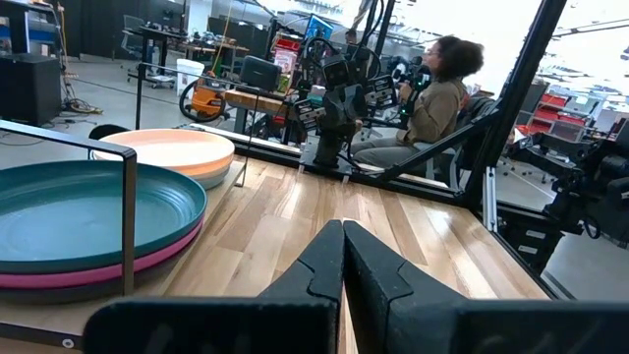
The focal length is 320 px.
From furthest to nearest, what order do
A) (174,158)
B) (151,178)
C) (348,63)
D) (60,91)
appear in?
(60,91)
(348,63)
(174,158)
(151,178)

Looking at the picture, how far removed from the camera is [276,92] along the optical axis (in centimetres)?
216.5

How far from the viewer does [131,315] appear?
3.4 centimetres

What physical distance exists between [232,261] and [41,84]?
373.6cm

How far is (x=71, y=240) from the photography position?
0.915 ft

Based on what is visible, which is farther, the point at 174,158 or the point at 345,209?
the point at 345,209

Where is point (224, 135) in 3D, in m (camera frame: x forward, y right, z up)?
(0.848, -0.245, 0.119)

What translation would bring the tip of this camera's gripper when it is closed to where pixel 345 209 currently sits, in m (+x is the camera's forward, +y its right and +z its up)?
(0.501, 0.045, -0.039)

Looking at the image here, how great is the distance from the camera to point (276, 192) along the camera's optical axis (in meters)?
0.62

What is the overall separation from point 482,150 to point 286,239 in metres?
0.55

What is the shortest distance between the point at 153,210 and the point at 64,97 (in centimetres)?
443.2

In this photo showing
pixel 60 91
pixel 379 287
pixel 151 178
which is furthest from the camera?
pixel 60 91

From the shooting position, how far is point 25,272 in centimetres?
20.0

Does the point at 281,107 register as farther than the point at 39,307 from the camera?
Yes

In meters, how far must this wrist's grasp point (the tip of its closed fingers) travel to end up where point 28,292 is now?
0.23

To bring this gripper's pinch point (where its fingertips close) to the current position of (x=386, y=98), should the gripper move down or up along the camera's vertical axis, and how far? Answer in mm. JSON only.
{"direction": "up", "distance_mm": 168}

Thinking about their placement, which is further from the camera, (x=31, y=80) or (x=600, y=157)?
(x=31, y=80)

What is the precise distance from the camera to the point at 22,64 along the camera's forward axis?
2.79m

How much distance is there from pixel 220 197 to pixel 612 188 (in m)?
0.87

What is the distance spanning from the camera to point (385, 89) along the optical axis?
0.58 m

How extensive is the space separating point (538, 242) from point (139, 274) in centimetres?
92.3

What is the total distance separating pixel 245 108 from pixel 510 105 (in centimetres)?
141.2

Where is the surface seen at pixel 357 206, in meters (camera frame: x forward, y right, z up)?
(0.644, 0.082, -0.053)

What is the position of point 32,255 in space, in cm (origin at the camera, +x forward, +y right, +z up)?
(25.4, -22.9, -6.1)

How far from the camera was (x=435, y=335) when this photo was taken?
0.141ft

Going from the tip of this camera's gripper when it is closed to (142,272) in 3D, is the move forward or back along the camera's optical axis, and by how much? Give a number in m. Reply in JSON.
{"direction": "forward", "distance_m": 0.143}

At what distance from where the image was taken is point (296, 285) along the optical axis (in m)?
0.06
